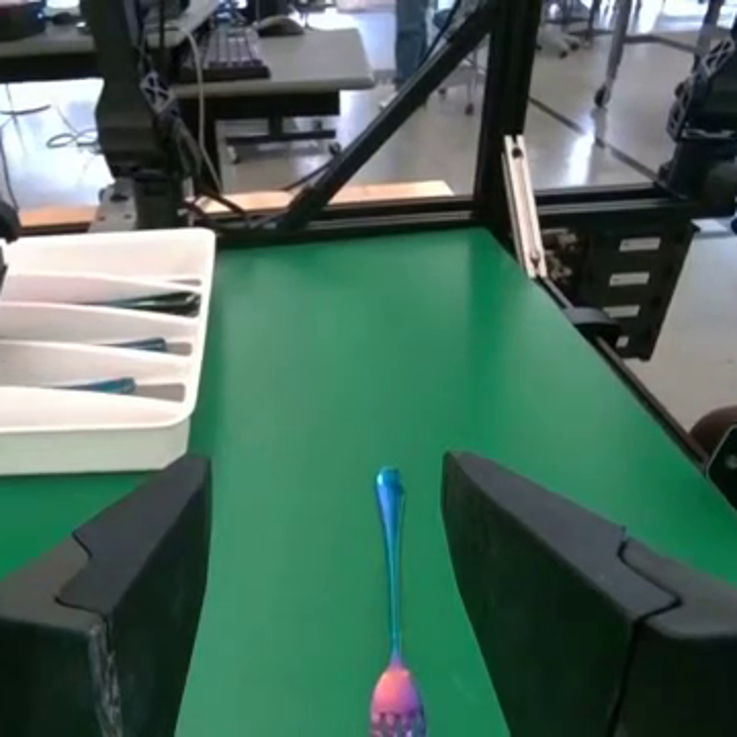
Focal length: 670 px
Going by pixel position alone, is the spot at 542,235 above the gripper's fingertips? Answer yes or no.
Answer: Yes.
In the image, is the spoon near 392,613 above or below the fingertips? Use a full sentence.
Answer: The spoon near 392,613 appears below the fingertips in the image.
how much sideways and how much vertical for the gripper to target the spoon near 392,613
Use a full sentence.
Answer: The gripper is lined up with the spoon near 392,613 once it moves 2.0 in to the right and 7.0 in down.
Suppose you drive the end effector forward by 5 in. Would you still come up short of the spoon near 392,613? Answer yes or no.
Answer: Yes.
